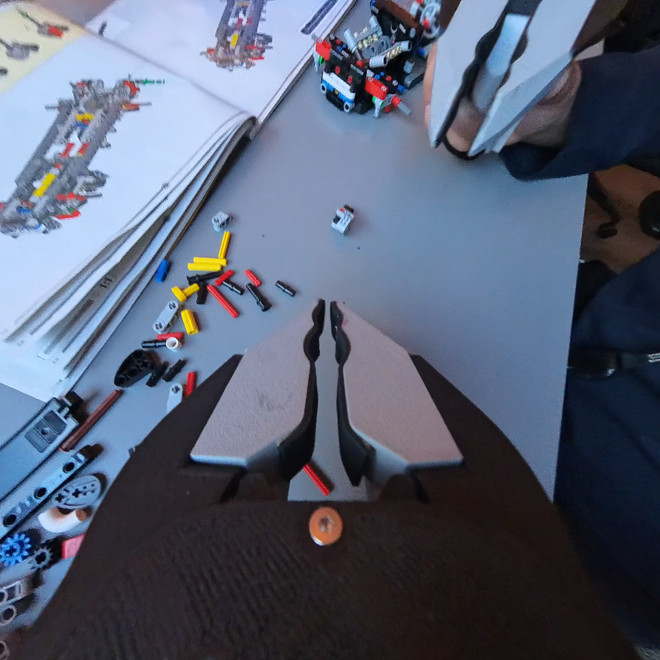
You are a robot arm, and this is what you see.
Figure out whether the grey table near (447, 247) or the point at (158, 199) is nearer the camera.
point at (158, 199)
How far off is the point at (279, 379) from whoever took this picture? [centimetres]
8.6
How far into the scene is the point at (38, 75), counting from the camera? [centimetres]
21.3
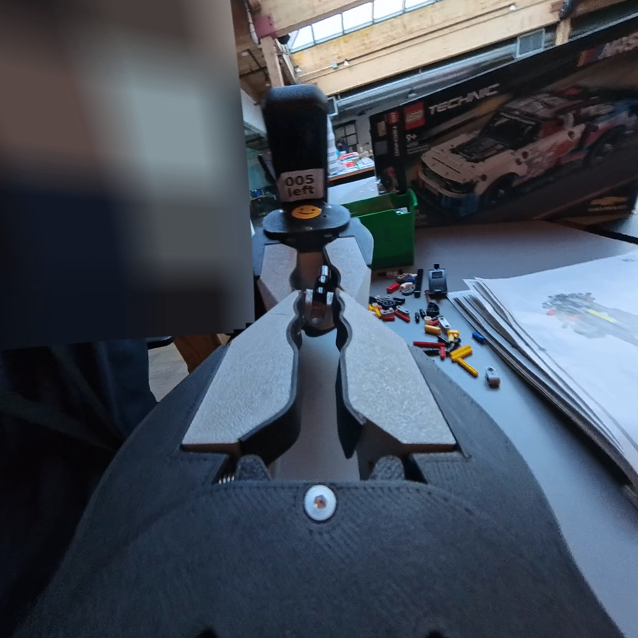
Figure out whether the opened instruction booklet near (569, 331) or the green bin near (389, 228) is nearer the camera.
opened instruction booklet
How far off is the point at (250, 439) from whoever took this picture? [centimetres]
6.5
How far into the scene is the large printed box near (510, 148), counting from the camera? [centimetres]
50.2
